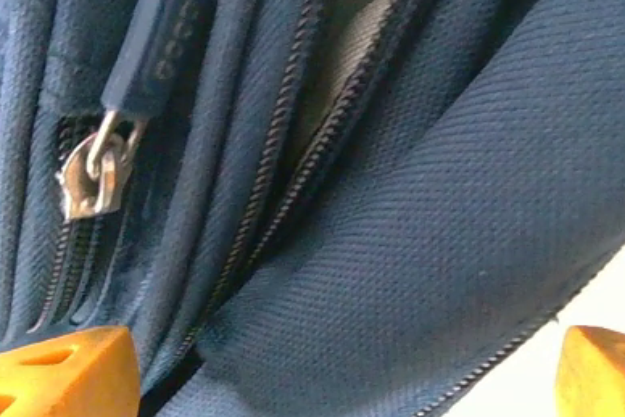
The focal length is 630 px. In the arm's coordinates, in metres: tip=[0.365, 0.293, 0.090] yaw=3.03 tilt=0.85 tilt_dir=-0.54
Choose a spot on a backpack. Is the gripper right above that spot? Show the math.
Backpack: at (326, 47)
Where the gripper would land: (362, 366)
Gap right in the image ≈ -0.007 m
Gap up in the image ≈ 0.047 m
Image right, in the arm's axes = (cos(yaw), sin(yaw)) = (cos(3.03), sin(3.03)) = (-0.994, 0.111)
Image up, in the arm's axes = (-sin(yaw), cos(yaw)) = (-0.111, -0.994)
Move = gap right × image right + gap up × image up = -0.007 × (-0.994, 0.111) + 0.047 × (-0.111, -0.994) = (0.002, -0.047) m
New position = tip + move = (0.365, 0.293) + (0.002, -0.047) = (0.367, 0.246) m
Length of the move = √(0.002² + (-0.047)²) = 0.047 m
Lined up (within 0.02 m)? 0.047 ≥ 0.02, so no
